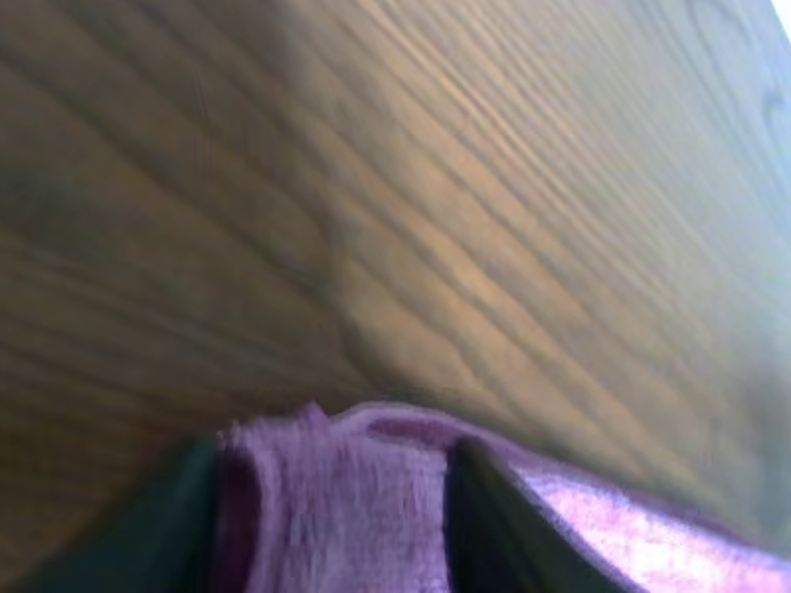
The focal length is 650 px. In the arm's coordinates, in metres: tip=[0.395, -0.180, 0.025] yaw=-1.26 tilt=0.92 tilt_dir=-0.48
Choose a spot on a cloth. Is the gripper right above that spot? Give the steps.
Cloth: at (333, 481)
Going straight down, the gripper lands at: (189, 435)
Offset right in the image ≈ 0.025 m
Offset up in the image ≈ -0.010 m
Image right, in the arm's axes = (cos(yaw), sin(yaw)) = (cos(-1.26), sin(-1.26)) = (0.306, -0.952)
Image up, in the arm's axes = (-sin(yaw), cos(yaw)) = (0.952, 0.306)
Move = offset right × image right + offset up × image up = 0.025 × (0.306, -0.952) + (-0.010) × (0.952, 0.306) = (-0.002, -0.027) m
Target = tip + move = (0.395, -0.180) + (-0.002, -0.027) = (0.393, -0.207) m
Length of the move = √((-0.002)² + (-0.027)²) = 0.027 m
Lined up (within 0.02 m)? 0.027 ≥ 0.02, so no
